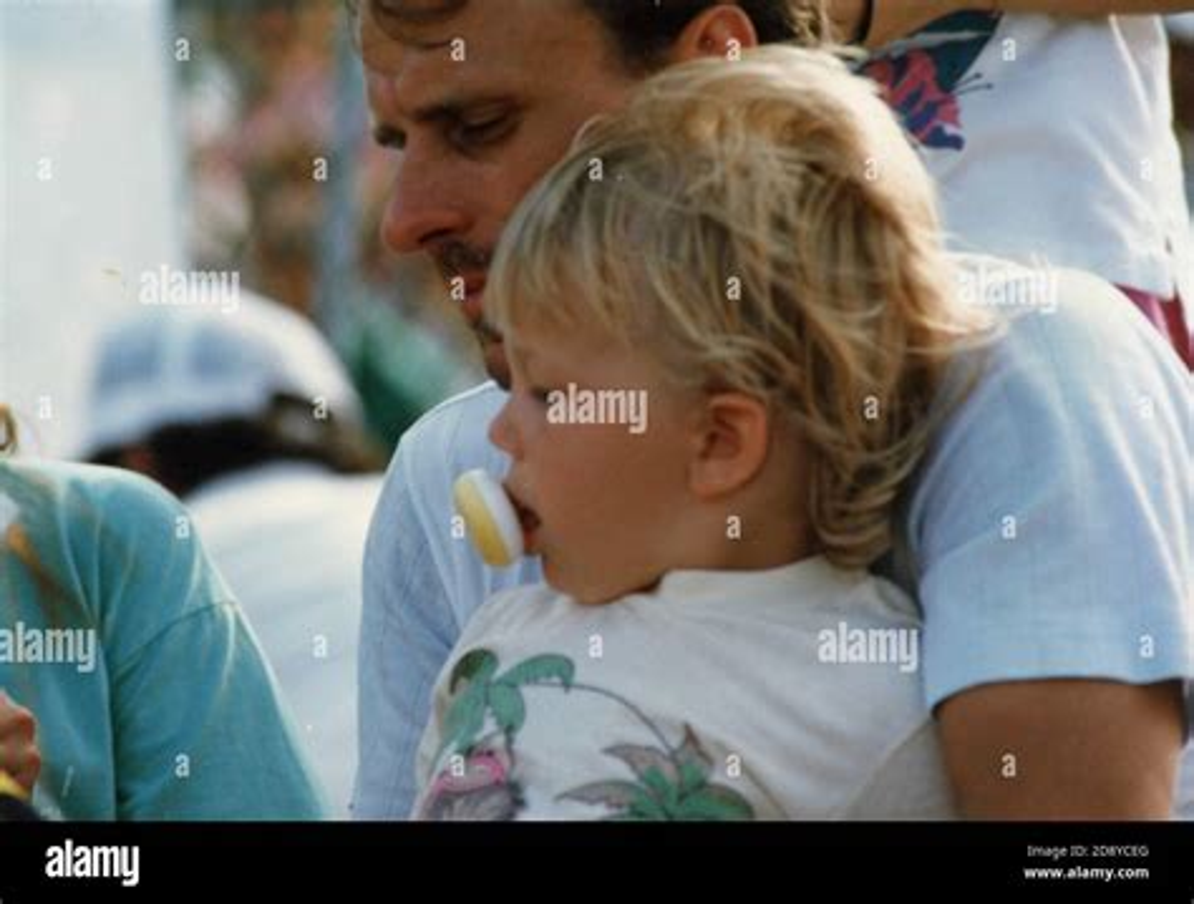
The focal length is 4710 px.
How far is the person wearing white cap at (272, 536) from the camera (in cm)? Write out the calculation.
Opposite edges: (92, 359), (354, 746)
Actual span ≈ 27.9 cm
Apparent span = sqrt((354 - 92)^2 + (746 - 359)^2) = 467 px
Depth = focal length * actual span / apparent span = 4710 * 27.9 / 467 = 281.4 cm
